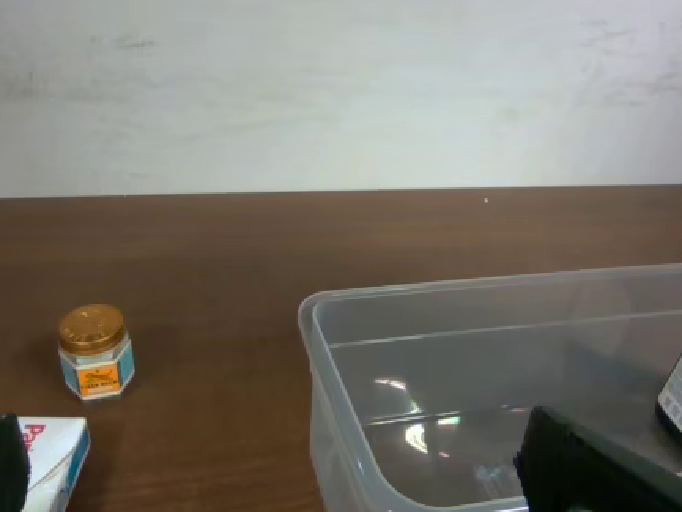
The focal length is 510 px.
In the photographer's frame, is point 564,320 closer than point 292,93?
Yes

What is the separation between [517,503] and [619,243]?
0.50 metres

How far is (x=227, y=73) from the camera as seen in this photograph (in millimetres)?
551

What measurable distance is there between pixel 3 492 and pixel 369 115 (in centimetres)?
58.2

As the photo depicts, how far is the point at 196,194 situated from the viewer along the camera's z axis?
0.60m

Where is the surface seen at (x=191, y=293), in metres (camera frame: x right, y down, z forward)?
(-0.127, 0.032, 0.422)

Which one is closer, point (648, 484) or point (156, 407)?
point (648, 484)

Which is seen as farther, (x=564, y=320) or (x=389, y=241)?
(x=389, y=241)

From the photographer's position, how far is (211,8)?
517 millimetres

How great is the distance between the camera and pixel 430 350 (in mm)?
300

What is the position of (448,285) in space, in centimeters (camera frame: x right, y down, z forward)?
(5.7, 1.6, 28.5)

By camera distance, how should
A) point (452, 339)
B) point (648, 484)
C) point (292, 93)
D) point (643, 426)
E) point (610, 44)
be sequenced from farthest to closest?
point (610, 44), point (292, 93), point (643, 426), point (452, 339), point (648, 484)

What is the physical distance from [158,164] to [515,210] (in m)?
0.43

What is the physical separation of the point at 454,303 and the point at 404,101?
1.290 feet

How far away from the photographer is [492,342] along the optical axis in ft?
1.03

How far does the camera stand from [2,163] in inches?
20.69

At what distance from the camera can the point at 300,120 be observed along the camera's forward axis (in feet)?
1.96

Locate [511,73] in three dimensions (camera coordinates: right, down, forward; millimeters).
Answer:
(202, -220, 642)

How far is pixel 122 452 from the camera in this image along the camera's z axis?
278mm

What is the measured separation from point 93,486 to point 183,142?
0.41 metres

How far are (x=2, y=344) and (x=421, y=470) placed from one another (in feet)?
0.98

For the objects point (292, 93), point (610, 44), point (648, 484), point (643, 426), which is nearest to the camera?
point (648, 484)

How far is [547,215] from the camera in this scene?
0.64m
